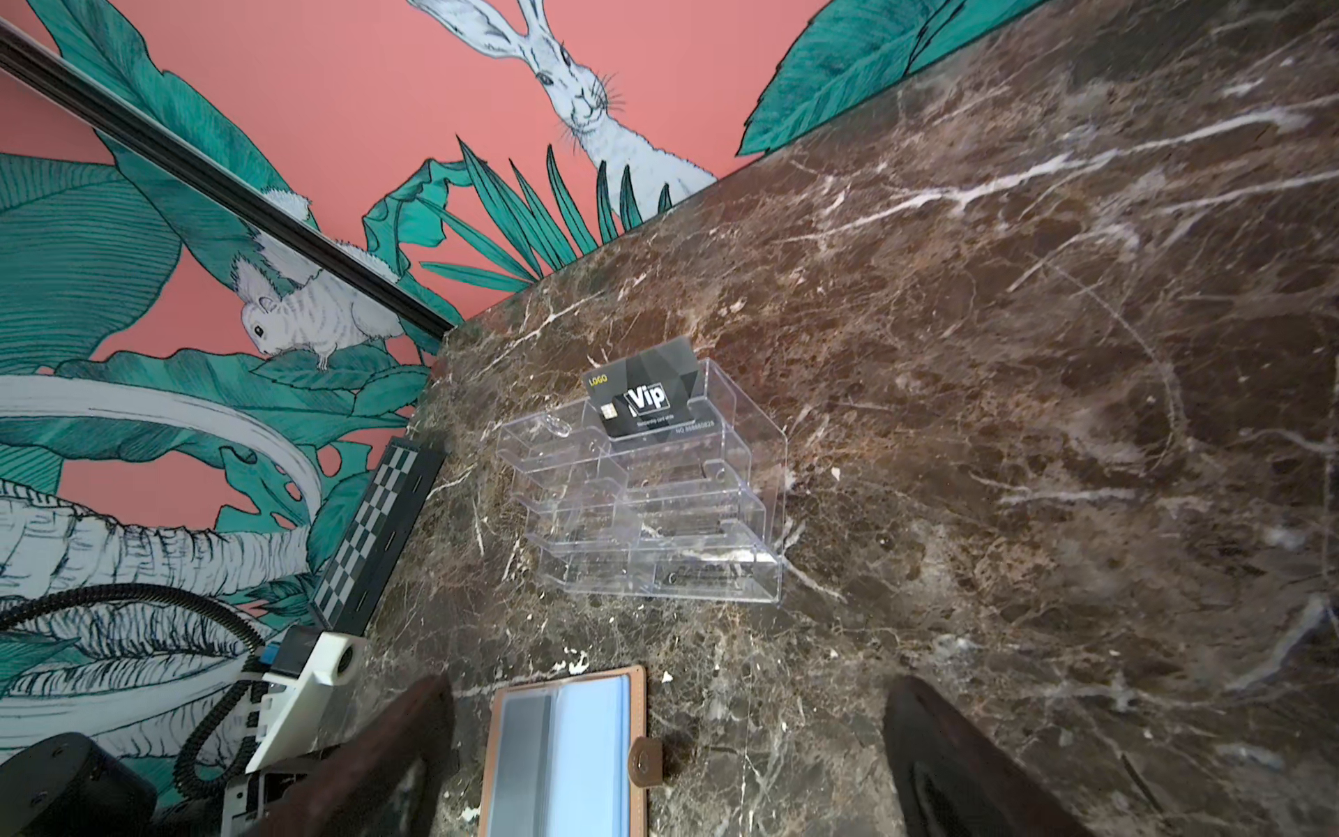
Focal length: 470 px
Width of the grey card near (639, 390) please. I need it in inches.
Approximately 1.7 in.
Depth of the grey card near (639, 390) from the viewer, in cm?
Around 28.6 cm.
